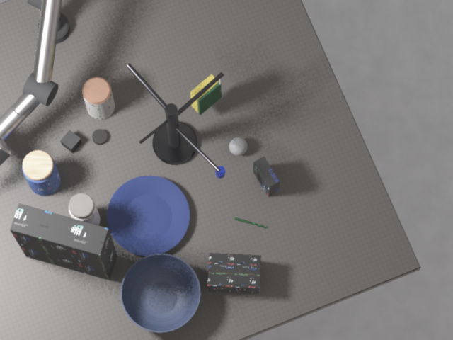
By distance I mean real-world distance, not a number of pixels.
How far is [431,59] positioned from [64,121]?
4.304 ft

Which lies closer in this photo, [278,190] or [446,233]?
[278,190]

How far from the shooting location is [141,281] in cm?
337.1

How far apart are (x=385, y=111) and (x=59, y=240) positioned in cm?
145.0

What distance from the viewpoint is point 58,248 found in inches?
125.39

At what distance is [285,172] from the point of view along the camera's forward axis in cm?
345.4

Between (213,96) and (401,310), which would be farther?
(401,310)

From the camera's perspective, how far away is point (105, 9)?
3.563m

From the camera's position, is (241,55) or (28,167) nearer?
(28,167)

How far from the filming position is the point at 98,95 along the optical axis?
3.376 m

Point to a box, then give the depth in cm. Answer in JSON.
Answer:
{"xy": [64, 241], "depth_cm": 313.5}

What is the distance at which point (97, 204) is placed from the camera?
343.3cm

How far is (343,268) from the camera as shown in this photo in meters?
3.393

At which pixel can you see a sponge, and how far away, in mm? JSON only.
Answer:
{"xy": [207, 96], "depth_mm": 3355}

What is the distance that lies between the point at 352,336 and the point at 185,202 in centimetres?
91.8

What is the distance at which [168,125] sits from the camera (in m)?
3.304

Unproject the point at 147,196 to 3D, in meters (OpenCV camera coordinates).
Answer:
(-0.182, 0.061, 3.434)

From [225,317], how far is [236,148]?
38.9cm

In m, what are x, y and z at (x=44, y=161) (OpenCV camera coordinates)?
(-0.404, -0.020, 3.316)
